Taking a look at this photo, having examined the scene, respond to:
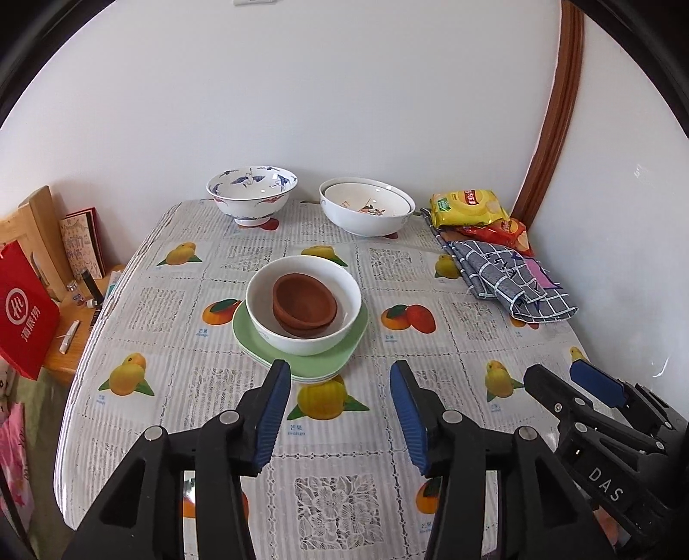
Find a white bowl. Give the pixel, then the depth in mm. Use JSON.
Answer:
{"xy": [304, 311], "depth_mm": 282}

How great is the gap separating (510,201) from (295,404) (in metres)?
0.817

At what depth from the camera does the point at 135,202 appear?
51.0cm

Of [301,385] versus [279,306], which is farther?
[301,385]

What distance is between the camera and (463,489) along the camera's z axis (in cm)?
4.9

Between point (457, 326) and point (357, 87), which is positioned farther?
point (357, 87)

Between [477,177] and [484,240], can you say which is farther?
[477,177]

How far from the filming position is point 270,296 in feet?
0.933

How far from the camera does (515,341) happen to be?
36.9 centimetres

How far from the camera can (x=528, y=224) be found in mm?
654

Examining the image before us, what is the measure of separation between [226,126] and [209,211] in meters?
0.201

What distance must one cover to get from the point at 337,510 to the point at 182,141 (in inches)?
28.12

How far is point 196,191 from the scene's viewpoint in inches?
21.19

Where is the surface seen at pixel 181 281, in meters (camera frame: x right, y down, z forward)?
(-0.245, -0.029, 0.359)

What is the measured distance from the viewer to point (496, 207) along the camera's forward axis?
19.53 inches

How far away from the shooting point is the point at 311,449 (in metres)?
0.231

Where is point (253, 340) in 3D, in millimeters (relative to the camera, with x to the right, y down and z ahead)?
(-91, 43, 269)

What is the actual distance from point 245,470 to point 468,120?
74.3cm
